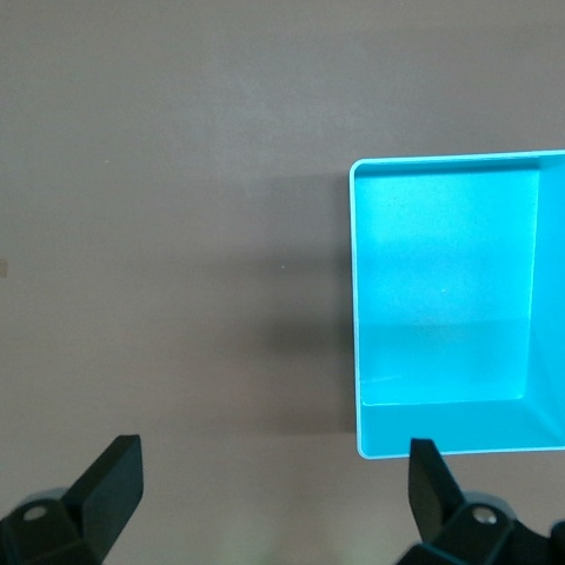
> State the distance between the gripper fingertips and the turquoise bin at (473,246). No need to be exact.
45 cm from the fingertips.
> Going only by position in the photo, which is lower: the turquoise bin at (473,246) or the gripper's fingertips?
In the photo, the gripper's fingertips appear lower than the turquoise bin at (473,246).
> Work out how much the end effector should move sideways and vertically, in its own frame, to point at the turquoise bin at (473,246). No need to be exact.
It's 21 cm to the right and 6 cm up.
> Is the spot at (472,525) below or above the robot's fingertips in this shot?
The spot at (472,525) appears below the robot's fingertips in the shot.
